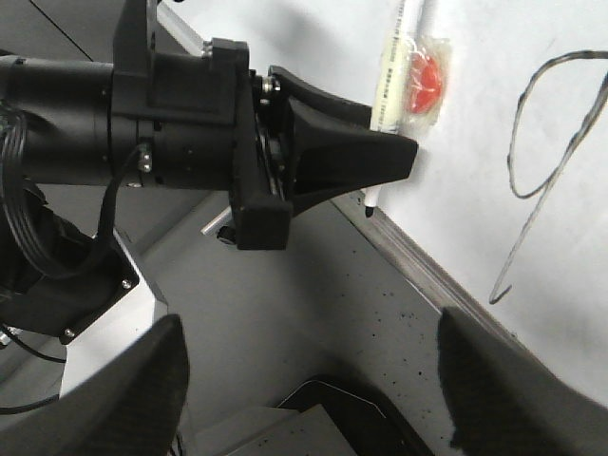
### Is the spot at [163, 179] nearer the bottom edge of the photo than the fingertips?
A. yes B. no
B

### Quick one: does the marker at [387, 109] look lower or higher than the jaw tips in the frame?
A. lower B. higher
B

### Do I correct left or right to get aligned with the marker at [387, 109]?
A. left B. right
B

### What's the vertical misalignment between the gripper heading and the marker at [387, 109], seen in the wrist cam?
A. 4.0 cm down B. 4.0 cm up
B

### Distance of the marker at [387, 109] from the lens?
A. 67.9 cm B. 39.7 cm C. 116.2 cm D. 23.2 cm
D

